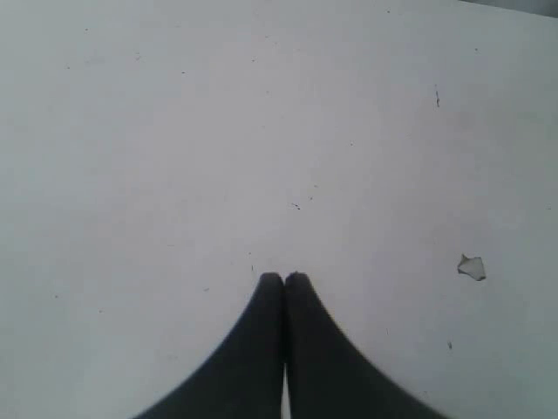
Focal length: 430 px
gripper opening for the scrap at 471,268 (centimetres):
2
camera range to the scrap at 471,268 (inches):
13
